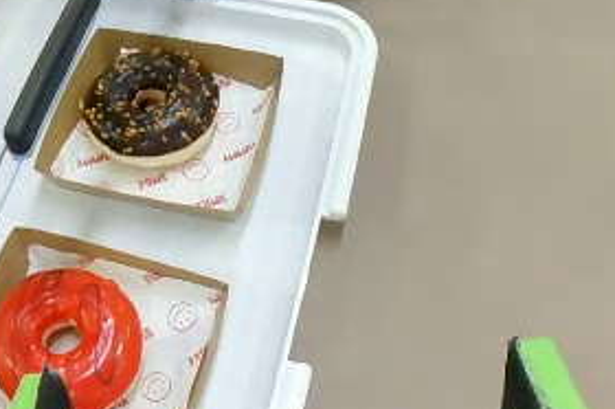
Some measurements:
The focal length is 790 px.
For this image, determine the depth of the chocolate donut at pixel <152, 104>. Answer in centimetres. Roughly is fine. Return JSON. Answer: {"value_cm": 54}
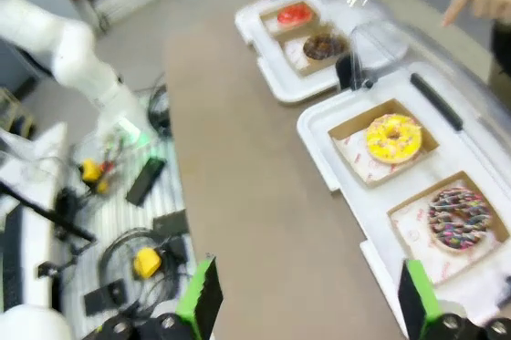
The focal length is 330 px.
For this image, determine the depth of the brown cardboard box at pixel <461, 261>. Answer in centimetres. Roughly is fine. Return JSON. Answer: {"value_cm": 42}
